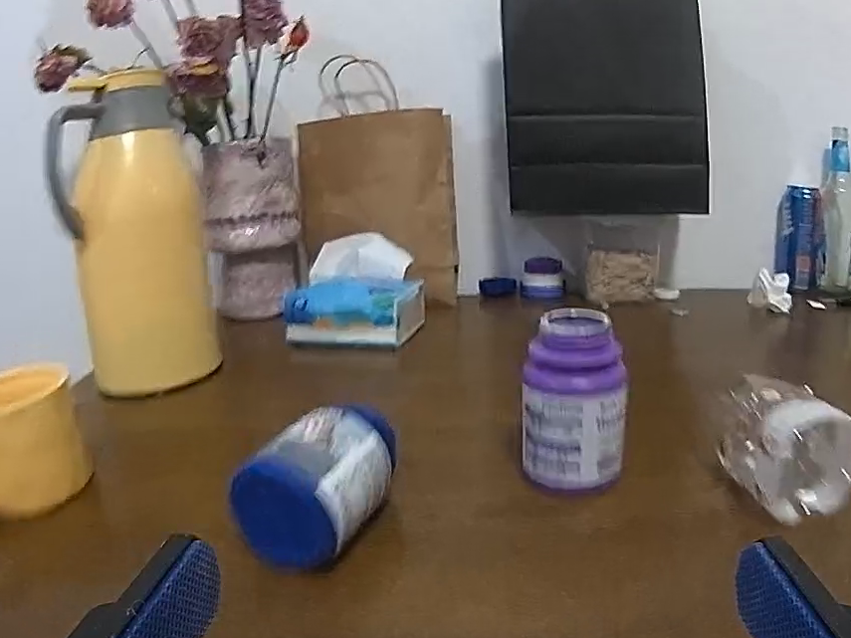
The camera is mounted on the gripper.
The real-world length of the purple jar comes to approximately 106 millimeters.
From where the picture was taken, the cup seen at 18,434 is about 309 millimeters away.
The brown bag appears at a camera distance of 772 millimeters.
Side to side, the width of the purple jar is about 59 millimeters.
